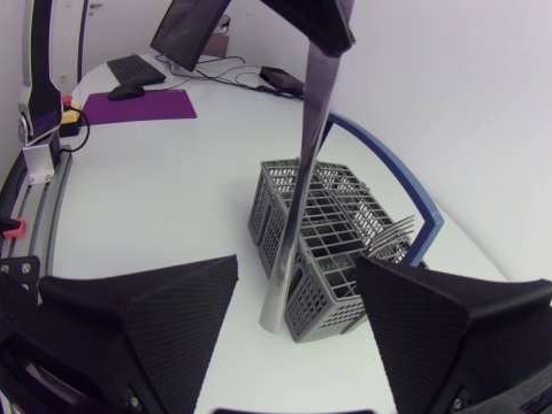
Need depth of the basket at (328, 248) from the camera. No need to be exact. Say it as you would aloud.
Two hundred sixty-four millimetres.
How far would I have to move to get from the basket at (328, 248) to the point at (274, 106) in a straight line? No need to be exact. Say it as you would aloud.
Seven hundred forty-one millimetres.
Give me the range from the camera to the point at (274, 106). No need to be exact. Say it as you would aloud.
Eight hundred eighty-four millimetres.
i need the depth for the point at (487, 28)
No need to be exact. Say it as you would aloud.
Three hundred ninety-four millimetres.
